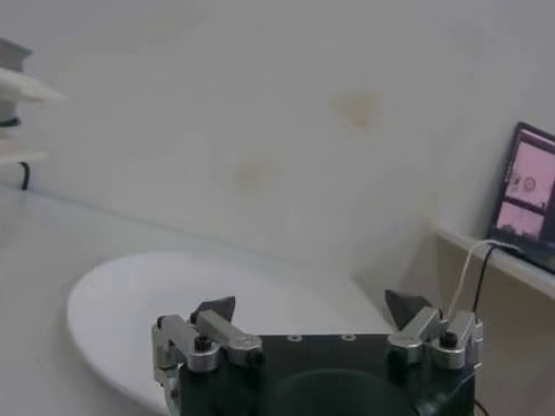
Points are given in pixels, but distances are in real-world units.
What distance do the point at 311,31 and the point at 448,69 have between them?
0.941 ft

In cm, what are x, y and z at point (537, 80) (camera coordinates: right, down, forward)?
(55.2, -27.0, 76.2)

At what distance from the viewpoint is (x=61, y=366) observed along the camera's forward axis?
11.57 inches

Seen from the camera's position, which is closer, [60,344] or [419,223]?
[60,344]

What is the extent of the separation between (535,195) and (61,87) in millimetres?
937

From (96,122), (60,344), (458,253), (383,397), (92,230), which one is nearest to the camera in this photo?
(383,397)

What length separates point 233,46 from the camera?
26.08 inches

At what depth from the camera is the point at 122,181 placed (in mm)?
669

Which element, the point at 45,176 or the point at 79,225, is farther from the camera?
the point at 45,176

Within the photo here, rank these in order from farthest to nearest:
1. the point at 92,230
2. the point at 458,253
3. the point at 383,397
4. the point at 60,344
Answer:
1. the point at 458,253
2. the point at 92,230
3. the point at 60,344
4. the point at 383,397

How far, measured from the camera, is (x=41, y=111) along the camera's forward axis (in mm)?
633

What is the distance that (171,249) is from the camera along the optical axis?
1.963 feet

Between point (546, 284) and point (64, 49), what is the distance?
808 millimetres

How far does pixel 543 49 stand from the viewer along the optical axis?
2.470 feet

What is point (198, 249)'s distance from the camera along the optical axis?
2.085ft

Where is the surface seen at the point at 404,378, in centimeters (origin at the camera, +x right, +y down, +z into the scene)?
(4.8, 6.4, 13.6)

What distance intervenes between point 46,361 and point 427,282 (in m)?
0.71

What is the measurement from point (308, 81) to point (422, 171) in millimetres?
294

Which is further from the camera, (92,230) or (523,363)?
(523,363)

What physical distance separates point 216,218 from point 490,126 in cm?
59.5

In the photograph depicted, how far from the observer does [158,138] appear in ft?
2.19

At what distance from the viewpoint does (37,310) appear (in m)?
0.35

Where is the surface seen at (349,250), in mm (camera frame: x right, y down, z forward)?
(149, 87, 756)
